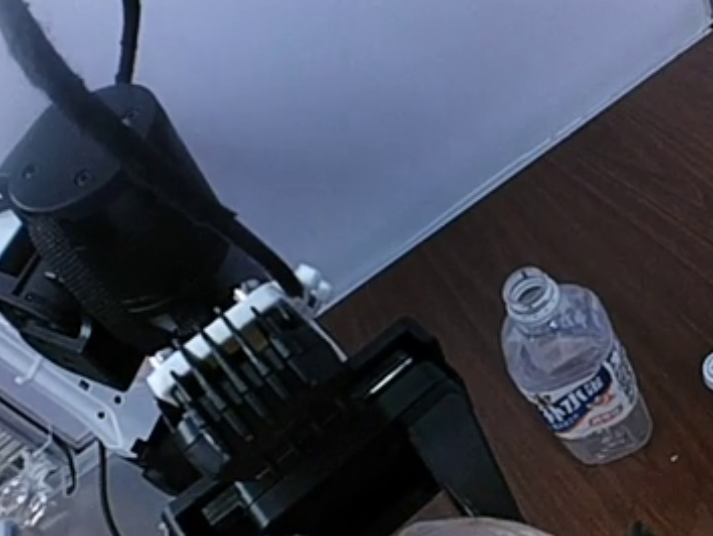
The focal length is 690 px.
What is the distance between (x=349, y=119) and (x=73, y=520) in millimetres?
565

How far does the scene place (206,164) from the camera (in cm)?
65.7

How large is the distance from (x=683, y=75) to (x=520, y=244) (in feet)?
0.899

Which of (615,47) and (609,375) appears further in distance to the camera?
(615,47)

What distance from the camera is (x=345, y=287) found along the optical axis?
2.553 ft

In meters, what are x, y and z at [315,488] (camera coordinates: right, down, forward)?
(-0.012, 0.060, 0.182)

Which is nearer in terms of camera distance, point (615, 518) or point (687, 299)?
point (615, 518)

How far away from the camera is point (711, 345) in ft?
1.564

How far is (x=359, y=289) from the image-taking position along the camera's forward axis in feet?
2.417

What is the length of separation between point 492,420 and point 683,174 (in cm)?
29.5

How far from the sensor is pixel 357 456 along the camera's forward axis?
0.185m

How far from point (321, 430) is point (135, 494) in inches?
24.03

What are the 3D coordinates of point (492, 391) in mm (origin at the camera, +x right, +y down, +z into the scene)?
(113, 106, 566)

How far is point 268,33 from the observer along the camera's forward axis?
60.9 cm

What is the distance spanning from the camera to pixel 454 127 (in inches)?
28.50

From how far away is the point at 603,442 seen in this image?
43.9 centimetres

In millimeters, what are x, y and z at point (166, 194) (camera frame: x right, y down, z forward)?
(-56, -21, 196)

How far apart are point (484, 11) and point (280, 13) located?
0.213 meters

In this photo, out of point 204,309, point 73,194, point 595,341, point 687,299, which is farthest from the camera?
point 687,299

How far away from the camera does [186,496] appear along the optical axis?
7.71 inches

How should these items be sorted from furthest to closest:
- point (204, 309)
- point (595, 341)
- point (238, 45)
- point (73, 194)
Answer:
point (238, 45) > point (595, 341) > point (204, 309) > point (73, 194)

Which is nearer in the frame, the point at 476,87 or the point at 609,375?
the point at 609,375

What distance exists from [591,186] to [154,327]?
0.527 meters
